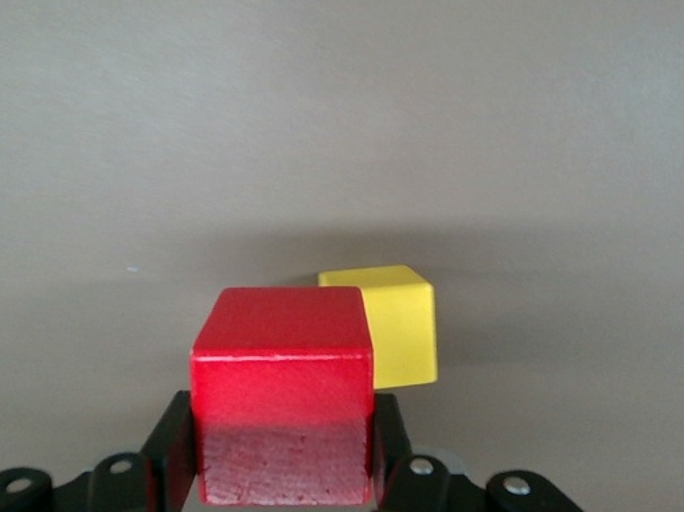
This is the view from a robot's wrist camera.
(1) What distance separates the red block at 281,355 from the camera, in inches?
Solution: 5.5 inches
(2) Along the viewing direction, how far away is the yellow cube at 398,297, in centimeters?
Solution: 24.3 centimeters
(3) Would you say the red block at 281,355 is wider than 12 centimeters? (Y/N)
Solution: N
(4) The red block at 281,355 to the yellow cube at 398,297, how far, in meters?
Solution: 0.113 meters
